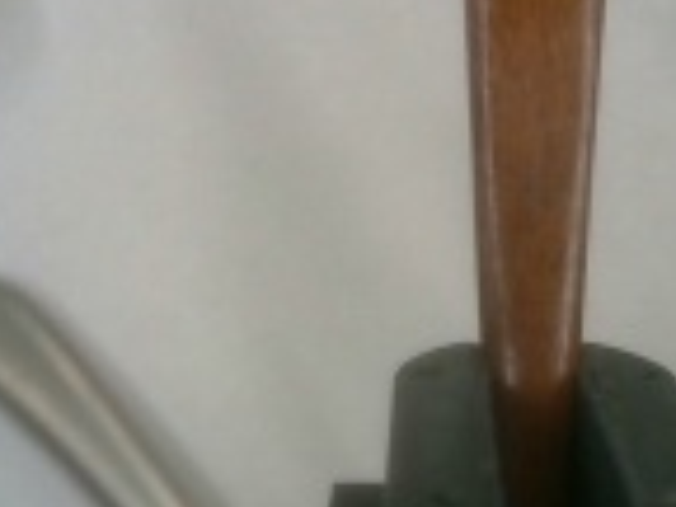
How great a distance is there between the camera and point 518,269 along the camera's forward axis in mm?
83

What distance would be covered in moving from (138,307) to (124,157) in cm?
3.2

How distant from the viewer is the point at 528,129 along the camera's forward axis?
0.08m

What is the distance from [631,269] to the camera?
19.1 cm

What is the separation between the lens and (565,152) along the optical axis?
8.1 centimetres

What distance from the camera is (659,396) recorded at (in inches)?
3.35

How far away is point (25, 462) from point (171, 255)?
0.156 feet

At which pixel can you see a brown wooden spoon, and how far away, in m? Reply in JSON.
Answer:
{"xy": [532, 35], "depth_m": 0.081}

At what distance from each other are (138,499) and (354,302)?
2.12 inches

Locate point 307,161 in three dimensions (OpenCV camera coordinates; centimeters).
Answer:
(-0.5, -1.8, 20.8)

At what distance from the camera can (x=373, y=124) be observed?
20.9cm

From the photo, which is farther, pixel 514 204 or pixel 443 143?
pixel 443 143

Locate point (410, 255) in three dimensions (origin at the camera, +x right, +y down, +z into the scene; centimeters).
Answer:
(1.5, 0.1, 19.8)

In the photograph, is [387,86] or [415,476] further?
[387,86]

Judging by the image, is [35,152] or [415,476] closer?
[415,476]

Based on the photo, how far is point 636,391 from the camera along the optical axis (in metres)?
0.09

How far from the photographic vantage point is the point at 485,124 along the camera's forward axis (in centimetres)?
8.3

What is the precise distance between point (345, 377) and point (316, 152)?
4.7 centimetres
